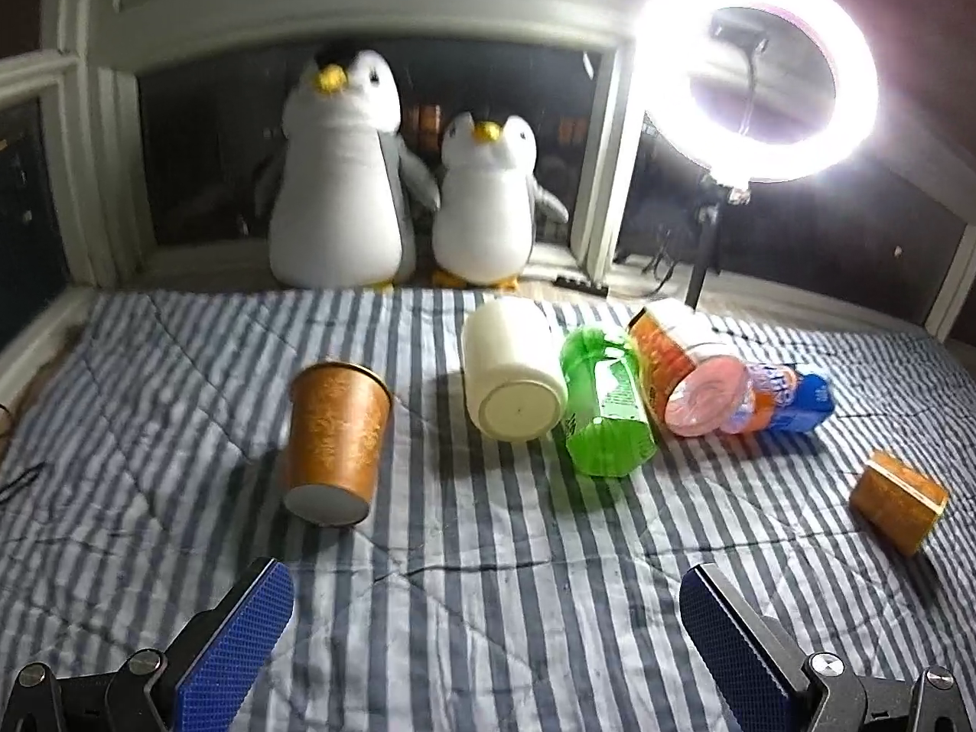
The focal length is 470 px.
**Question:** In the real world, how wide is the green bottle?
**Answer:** Approximately 55 mm.

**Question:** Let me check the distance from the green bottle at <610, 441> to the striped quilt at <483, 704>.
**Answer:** Approximately 187 mm.

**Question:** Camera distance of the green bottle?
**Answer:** Approximately 313 mm.

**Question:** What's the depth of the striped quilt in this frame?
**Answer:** Approximately 214 mm.

